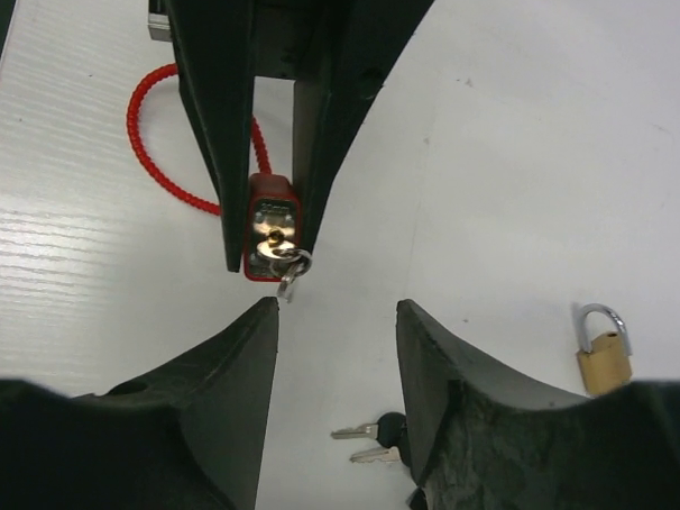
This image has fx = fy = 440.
Is the distance from the camera to pixel x=605, y=246 greater than the distance to pixel x=425, y=7? Answer: yes
What is the distance between pixel x=311, y=170 and pixel x=425, y=7, measured point to point? Answer: 58 millimetres
What's the distance to pixel x=389, y=246 from the camera position? Answer: 288 millimetres
How far away from the viewer does pixel x=311, y=170 sit? Answer: 144 millimetres
How far back from the lens is pixel x=119, y=227? Answer: 219 millimetres
Which one is farther, camera-wise: pixel x=506, y=162 or pixel x=24, y=197? Answer: pixel x=506, y=162
